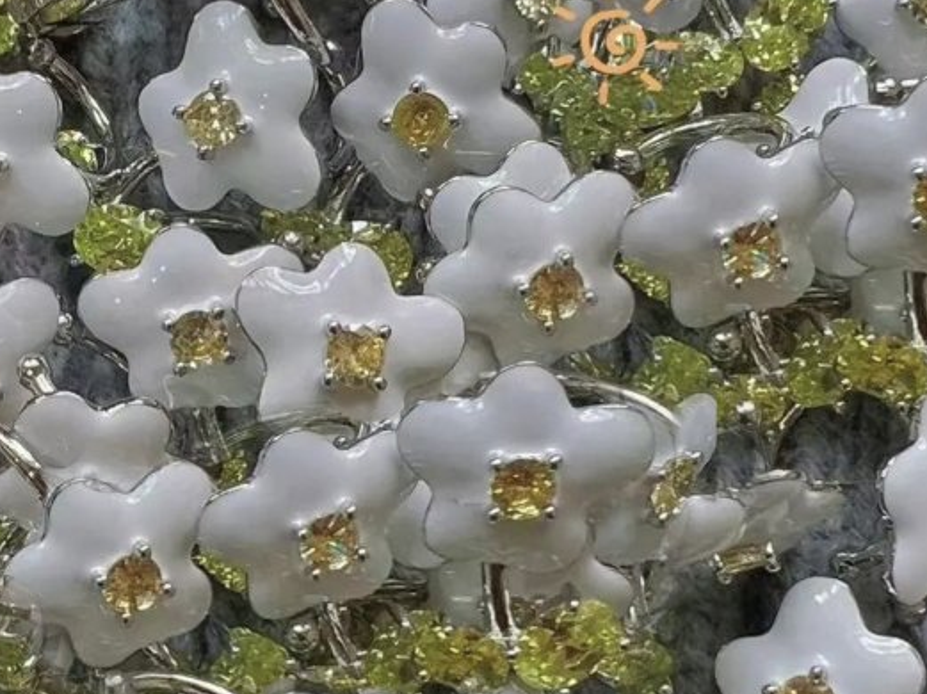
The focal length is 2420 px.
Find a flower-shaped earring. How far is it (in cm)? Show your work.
Position in the image: (520, 468)
Endpoints: (424, 481), (653, 449)
Span in the image = √((653 − 424)² + (481 − 449)²) = 231 px
Actual span ≈ 1.4 cm
Distance = focal length × actual span / span in the image = 2420 × 1.4 / 231 = 14.7 cm
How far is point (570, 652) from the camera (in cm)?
15.1
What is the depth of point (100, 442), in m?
0.155
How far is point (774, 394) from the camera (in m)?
0.162
